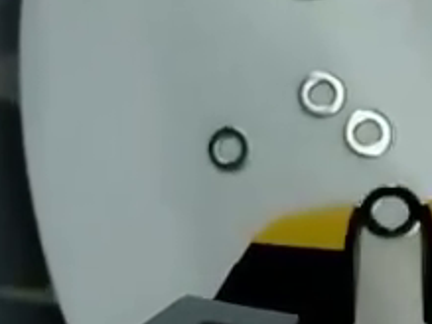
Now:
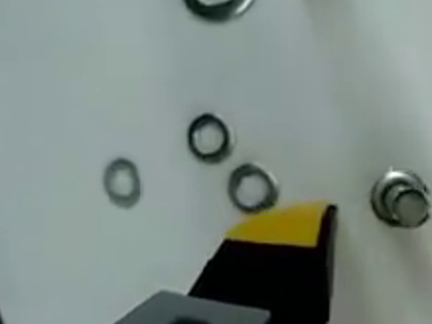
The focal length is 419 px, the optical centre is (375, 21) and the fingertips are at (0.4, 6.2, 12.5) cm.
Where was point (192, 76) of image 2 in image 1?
[294, 44]
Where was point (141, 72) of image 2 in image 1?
[240, 47]
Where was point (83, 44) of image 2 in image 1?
[173, 30]
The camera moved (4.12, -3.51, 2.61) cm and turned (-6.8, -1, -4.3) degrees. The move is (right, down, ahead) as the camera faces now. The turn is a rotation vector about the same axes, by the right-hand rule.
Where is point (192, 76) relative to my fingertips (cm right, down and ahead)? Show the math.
In image 1: (294, 44)
Lens distortion: too large to triangulate
Estimated depth ≈ 15.6 cm
Right of the camera ≈ -7.4 cm
Down from the camera ≈ 2.2 cm
Offset = (right, down, depth) - fingertips = (-7.4, 2.2, 15.6) - (0.4, 6.2, 12.5) = (-7.8, -4.0, 3.1) cm
Between the fingers? no
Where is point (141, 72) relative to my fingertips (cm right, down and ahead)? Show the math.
In image 1: (240, 47)
Lens distortion: too large to triangulate
Estimated depth ≈ 15.6 cm
Right of the camera ≈ -9.9 cm
Down from the camera ≈ 2.1 cm
Offset = (right, down, depth) - fingertips = (-9.9, 2.1, 15.6) - (0.4, 6.2, 12.5) = (-10.3, -4.1, 3.1) cm
Between the fingers? no
